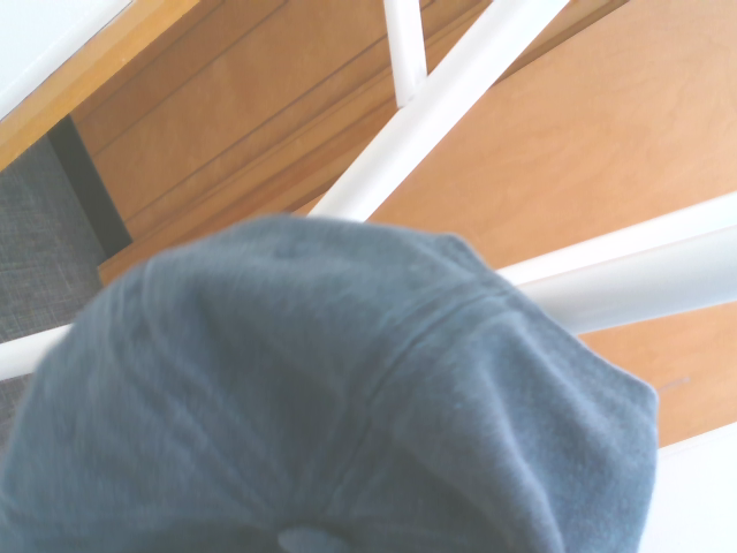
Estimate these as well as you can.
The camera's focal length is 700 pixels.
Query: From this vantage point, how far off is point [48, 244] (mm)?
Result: 2396 millimetres
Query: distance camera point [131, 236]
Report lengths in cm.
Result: 251.1 centimetres
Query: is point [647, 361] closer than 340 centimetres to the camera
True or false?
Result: true
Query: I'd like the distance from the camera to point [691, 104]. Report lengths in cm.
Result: 160.4 centimetres
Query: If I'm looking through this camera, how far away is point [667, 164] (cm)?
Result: 166.6 centimetres
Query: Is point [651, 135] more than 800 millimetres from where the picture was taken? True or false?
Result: true
